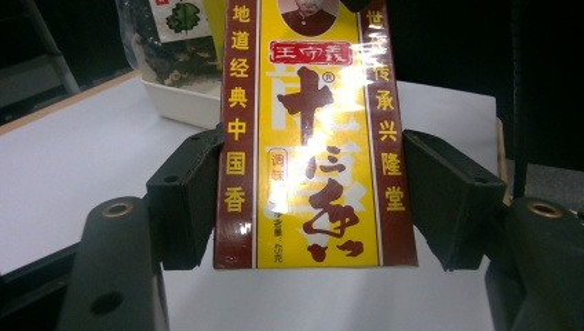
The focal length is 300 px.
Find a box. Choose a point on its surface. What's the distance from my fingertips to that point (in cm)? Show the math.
Where the fingertips would meet: pixel (305, 152), depth ≈ 10.8 cm
Box: pixel (313, 199), depth ≈ 8.2 cm
Forward = object depth - fingertip depth = 8.2 - 10.8 = -2.6 cm
Right of the fingertips ≈ 0.1 cm
Down from the fingertips ≈ 1.4 cm
Distance = √(forward² + right² + down²) = √((-2.6)² + 0.1² + 1.4²) = 3.0 cm
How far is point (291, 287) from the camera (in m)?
0.189
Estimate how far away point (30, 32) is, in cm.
140.1
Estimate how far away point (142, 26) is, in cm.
31.1
